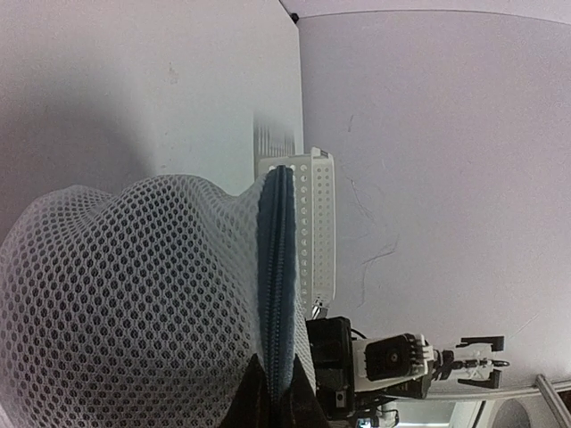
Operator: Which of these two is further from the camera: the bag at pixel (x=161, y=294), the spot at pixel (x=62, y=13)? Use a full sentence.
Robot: Between the spot at pixel (x=62, y=13) and the bag at pixel (x=161, y=294), the one that lies farther from the camera is the spot at pixel (x=62, y=13).
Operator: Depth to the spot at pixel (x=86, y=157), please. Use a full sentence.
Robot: The depth of the spot at pixel (x=86, y=157) is 6.7 in.
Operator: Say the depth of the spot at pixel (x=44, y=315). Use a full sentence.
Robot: In camera coordinates, the spot at pixel (x=44, y=315) has a depth of 3.0 in.
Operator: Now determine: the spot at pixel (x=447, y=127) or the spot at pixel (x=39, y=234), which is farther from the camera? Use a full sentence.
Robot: In terms of distance to the camera, between the spot at pixel (x=447, y=127) and the spot at pixel (x=39, y=234) the larger belongs to the spot at pixel (x=447, y=127).
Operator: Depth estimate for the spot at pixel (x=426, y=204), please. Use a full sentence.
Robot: Measured from the camera, the spot at pixel (x=426, y=204) is 26.3 in away.
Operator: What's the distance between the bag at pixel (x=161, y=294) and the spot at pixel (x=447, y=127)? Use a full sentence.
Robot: As the crow flies, the bag at pixel (x=161, y=294) to the spot at pixel (x=447, y=127) is 28.4 in.
